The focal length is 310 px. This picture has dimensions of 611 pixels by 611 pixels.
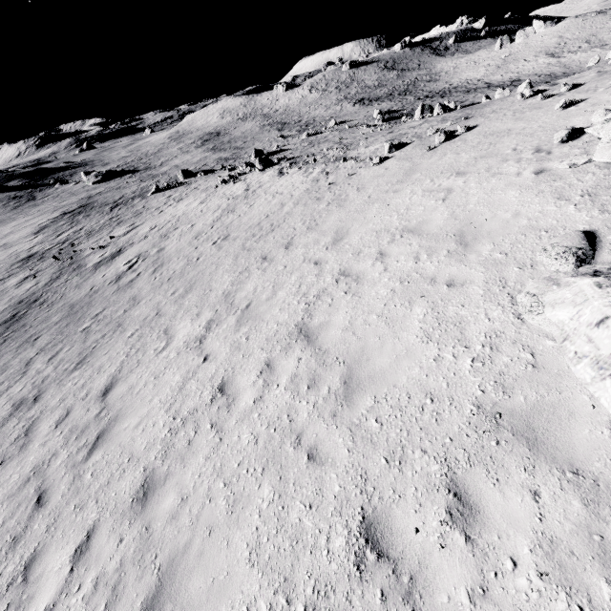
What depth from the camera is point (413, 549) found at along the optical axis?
342 cm

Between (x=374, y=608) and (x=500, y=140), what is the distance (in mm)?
12546

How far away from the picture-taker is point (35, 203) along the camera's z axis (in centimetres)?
5691

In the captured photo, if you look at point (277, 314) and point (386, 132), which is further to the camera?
point (386, 132)

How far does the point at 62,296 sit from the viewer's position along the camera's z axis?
51.5 ft

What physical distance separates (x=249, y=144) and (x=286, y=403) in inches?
2388

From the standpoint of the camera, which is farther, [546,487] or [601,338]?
[601,338]

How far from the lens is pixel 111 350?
992 centimetres

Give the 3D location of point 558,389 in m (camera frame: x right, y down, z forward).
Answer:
(3.23, 1.08, 3.91)

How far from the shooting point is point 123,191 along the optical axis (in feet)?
151

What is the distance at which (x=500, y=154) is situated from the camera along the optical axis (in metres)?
9.34

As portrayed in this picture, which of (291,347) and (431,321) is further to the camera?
(291,347)

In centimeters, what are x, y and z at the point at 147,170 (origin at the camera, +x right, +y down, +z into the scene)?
(-3202, -2737, 6191)

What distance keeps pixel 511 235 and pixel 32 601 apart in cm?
1051

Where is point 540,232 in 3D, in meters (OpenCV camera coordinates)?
(4.63, -1.44, 6.01)

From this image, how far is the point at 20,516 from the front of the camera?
6.01 m

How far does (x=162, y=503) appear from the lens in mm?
5141

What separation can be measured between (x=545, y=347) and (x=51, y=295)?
20.8m

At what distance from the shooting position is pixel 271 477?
4719mm

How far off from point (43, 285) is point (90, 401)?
14381 millimetres

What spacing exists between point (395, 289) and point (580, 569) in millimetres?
4919

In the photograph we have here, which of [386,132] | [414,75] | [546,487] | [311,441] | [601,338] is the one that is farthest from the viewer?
[414,75]

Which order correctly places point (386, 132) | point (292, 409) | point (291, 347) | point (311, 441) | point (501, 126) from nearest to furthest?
point (311, 441)
point (292, 409)
point (291, 347)
point (501, 126)
point (386, 132)
